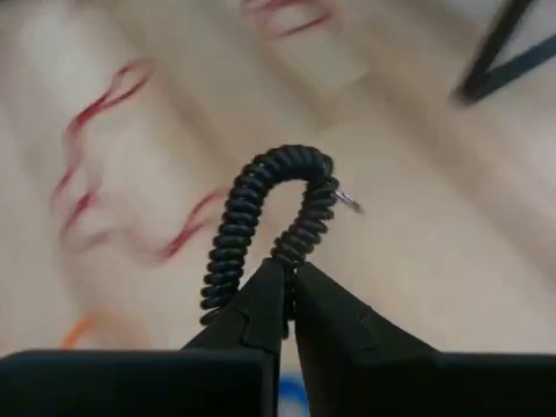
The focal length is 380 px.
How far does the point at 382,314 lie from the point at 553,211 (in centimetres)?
13.0

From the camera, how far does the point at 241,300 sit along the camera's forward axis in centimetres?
7.7

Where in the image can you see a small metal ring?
(346, 199)

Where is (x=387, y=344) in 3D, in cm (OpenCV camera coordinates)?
(1.8, 2.2, 6.1)

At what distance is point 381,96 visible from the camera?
29.3 cm

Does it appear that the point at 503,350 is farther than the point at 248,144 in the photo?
No

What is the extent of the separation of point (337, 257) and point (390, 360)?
18.8 cm

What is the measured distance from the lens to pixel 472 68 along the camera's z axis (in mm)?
262

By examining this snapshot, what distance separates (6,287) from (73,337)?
0.209 feet

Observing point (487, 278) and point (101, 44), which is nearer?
point (487, 278)

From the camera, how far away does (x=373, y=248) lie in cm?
24.1

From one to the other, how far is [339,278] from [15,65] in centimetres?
34.5

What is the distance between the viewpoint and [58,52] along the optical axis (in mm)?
336

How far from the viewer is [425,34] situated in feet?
1.048

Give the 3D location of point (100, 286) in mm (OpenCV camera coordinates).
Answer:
(-116, 51, 238)

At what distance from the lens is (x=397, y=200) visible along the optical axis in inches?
10.04

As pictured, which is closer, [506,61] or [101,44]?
[506,61]

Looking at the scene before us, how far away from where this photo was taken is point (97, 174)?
0.276 meters
